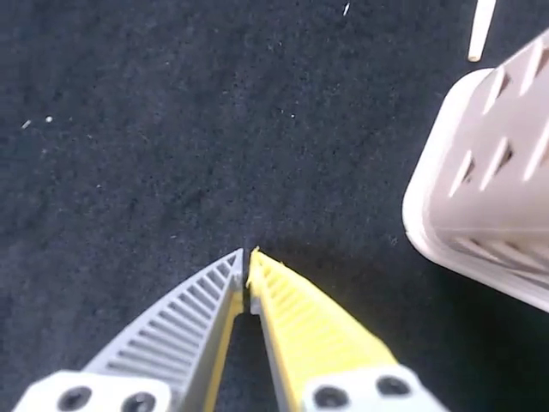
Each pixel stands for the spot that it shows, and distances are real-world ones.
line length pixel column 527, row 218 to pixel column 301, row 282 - 5.7cm
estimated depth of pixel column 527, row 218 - 8.0cm
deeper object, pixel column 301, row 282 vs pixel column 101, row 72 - pixel column 101, row 72
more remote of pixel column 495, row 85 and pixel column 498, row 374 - pixel column 498, row 374
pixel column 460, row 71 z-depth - 14.7cm
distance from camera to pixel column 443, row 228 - 12.6cm
